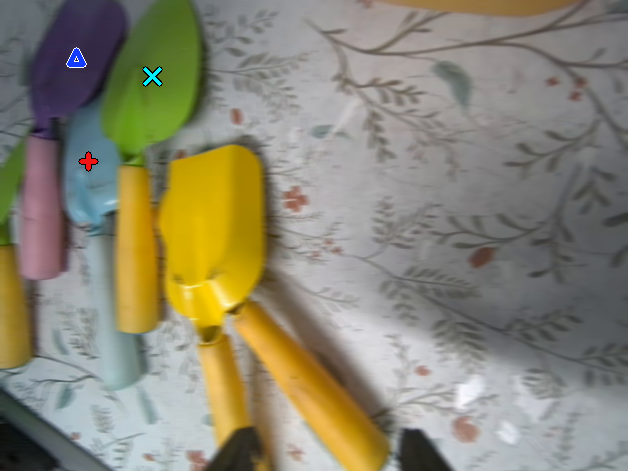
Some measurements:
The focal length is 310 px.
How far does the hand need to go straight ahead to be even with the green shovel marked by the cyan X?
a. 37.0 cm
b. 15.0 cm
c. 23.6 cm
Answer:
b
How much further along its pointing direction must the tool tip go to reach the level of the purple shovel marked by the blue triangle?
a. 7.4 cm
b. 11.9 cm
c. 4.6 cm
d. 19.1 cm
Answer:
d
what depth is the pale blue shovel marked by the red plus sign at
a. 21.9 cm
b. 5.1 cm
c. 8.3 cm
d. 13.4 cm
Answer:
a
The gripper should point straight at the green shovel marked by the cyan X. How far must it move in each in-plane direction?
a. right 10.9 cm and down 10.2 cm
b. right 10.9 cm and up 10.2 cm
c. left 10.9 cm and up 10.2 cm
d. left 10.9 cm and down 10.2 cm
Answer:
c
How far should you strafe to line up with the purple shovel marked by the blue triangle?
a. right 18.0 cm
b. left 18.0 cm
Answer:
b
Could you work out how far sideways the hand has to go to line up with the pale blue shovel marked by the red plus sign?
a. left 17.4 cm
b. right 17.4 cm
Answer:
a
